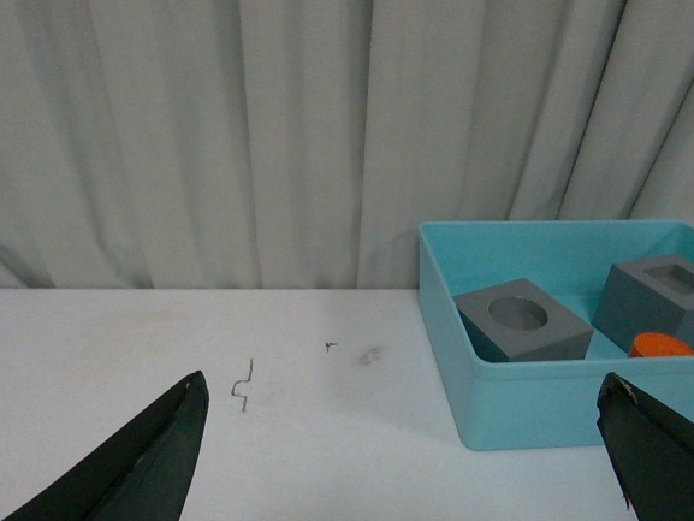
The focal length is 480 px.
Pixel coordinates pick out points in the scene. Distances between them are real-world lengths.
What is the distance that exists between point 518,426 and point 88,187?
1.607 feet

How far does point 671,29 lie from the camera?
439 mm

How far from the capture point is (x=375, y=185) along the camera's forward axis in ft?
1.693

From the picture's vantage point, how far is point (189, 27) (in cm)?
43.3

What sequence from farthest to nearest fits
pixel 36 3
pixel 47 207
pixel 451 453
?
pixel 47 207, pixel 36 3, pixel 451 453

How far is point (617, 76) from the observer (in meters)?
0.463

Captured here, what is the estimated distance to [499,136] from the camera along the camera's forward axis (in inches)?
19.99

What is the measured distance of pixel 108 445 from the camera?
7.5 cm

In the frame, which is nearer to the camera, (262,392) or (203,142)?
(262,392)

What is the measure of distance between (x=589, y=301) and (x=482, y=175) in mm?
213

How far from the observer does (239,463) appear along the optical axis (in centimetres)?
38.2

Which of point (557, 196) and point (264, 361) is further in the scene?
point (557, 196)

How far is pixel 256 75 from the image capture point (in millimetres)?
450

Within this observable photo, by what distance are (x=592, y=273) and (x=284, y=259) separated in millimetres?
373

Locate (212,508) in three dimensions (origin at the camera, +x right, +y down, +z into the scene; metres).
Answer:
(-0.100, 0.184, 0.348)

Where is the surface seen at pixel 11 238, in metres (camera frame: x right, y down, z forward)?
(-0.397, -0.026, 0.567)

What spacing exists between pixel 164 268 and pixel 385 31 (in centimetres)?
36.4

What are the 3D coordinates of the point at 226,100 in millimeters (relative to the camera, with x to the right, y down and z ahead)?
(-118, -156, 474)

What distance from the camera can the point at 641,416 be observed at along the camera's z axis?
0.085 m

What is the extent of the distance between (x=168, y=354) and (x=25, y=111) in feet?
0.892

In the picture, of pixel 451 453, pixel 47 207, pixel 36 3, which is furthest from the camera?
pixel 47 207

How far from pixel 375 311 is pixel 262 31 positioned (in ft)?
1.031
